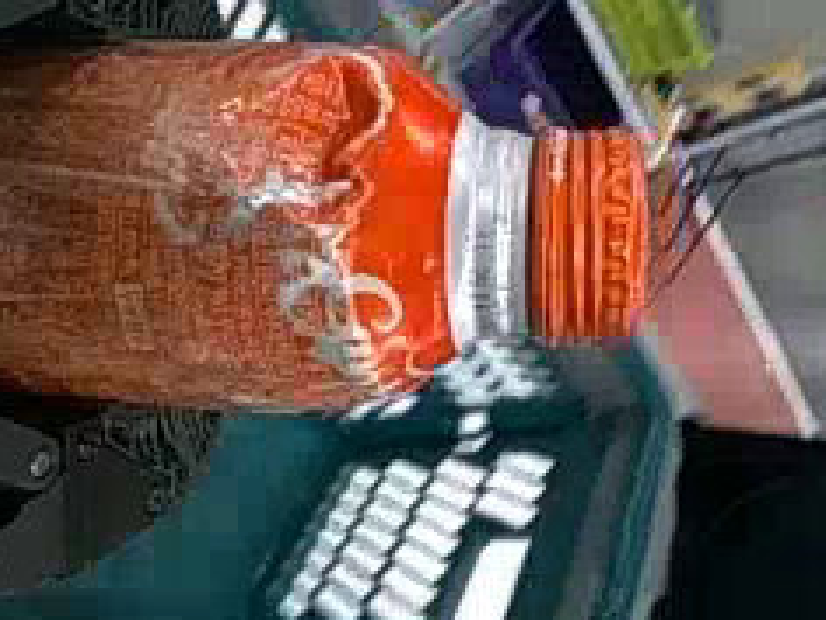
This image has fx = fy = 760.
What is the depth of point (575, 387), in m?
0.39
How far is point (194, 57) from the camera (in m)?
0.14
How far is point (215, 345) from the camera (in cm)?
13.1
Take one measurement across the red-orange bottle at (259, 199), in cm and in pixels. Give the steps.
True span ≈ 6.5 cm
Edges: (254, 403), (263, 45)
Span in the image = √((263 - 254)² + (403 - 45)²) = 358 px
